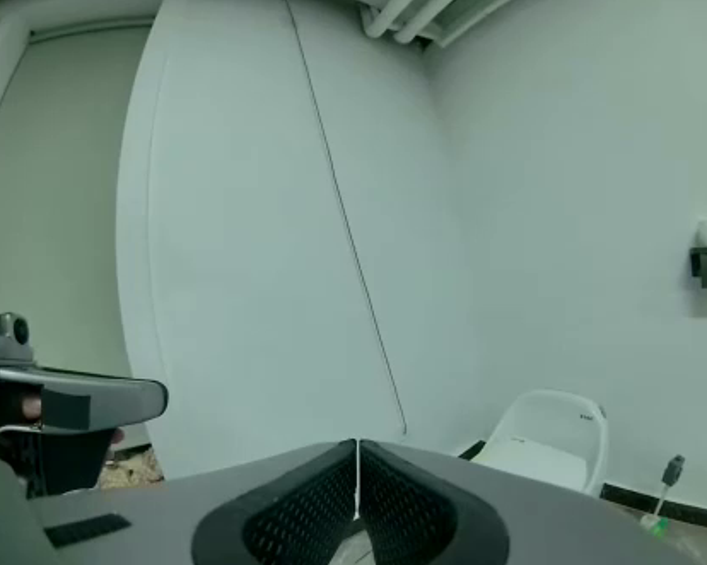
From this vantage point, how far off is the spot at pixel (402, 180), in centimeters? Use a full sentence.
From the viewpoint of this photo, the spot at pixel (402, 180) is 117.0 centimeters away.
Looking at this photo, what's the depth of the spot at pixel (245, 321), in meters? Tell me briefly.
The depth of the spot at pixel (245, 321) is 0.765 meters.
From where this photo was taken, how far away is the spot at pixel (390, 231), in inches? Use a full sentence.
Measured from the camera, the spot at pixel (390, 231) is 43.1 inches away.
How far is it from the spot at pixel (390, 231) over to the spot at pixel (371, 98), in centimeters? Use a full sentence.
The spot at pixel (371, 98) lies at a distance from the spot at pixel (390, 231) of about 68.8 centimeters.
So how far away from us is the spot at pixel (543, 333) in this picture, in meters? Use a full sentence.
The spot at pixel (543, 333) has a depth from the camera of 1.018 meters.
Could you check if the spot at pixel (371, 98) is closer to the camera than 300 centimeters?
Yes.
